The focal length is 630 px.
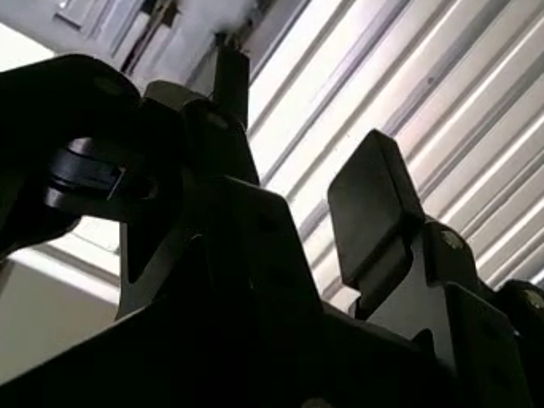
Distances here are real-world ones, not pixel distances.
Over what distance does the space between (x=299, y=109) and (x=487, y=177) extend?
0.11 meters

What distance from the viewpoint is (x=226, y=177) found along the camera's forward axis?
3.75 inches

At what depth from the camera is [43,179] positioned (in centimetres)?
9.7

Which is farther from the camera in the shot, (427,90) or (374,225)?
(427,90)

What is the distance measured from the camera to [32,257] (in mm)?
365

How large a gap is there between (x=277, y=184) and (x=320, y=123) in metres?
0.04

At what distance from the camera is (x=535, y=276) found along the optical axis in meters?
0.38

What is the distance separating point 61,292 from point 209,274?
12.59 inches

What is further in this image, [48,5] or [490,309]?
[48,5]

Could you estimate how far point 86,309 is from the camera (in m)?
0.39

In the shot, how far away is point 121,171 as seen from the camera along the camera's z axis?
0.339 ft

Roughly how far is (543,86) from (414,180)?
0.08 meters

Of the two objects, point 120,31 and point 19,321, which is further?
point 19,321

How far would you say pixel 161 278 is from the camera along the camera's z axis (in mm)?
95

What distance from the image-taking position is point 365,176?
0.480 ft

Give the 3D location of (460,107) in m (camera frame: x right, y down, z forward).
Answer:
(0.096, -0.049, 0.317)

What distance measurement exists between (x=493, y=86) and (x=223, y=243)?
262mm

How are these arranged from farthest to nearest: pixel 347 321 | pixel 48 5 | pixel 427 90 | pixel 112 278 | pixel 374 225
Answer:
1. pixel 112 278
2. pixel 427 90
3. pixel 48 5
4. pixel 374 225
5. pixel 347 321

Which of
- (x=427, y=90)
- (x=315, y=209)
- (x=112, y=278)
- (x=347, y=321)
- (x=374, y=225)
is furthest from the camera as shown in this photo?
(x=112, y=278)

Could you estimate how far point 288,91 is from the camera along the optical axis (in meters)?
0.31

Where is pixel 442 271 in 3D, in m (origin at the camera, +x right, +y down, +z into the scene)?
(0.029, 0.011, 0.110)

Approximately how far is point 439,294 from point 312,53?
8.49 inches

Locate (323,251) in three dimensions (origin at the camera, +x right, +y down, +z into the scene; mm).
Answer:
(30, 26, 366)
